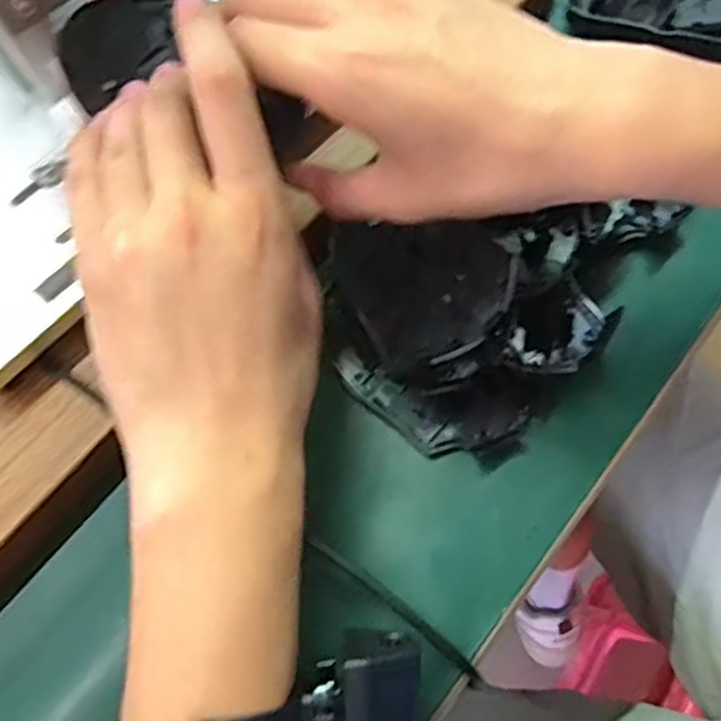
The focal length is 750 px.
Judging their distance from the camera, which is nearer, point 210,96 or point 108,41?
point 210,96

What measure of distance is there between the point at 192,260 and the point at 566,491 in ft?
0.643

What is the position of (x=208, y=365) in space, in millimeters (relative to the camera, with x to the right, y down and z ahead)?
(-48, 2, 260)

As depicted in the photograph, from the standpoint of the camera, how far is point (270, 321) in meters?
0.266

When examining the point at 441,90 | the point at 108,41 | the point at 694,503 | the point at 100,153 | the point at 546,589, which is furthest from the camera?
the point at 546,589

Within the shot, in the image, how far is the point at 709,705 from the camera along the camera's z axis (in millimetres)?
502

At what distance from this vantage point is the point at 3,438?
0.353 metres

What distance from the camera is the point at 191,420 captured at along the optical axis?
260 mm

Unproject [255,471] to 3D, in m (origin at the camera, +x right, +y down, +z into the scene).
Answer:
(-0.034, 0.037, 0.262)

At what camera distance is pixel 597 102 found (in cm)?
24.7

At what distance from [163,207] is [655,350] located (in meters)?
0.242

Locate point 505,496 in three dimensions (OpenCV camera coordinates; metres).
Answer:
(0.067, 0.062, 0.338)

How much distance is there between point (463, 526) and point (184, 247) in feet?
0.566

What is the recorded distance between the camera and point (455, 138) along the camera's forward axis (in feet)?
0.832

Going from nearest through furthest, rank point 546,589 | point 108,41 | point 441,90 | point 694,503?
point 441,90 < point 108,41 < point 694,503 < point 546,589

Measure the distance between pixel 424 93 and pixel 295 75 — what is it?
4.3 cm

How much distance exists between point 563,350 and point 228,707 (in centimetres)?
20.3

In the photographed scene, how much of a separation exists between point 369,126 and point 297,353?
85mm

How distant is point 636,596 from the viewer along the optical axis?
593 mm

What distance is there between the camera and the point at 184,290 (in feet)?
0.842

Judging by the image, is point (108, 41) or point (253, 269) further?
point (108, 41)

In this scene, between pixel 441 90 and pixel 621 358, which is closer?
pixel 441 90

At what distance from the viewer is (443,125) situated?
0.823 ft
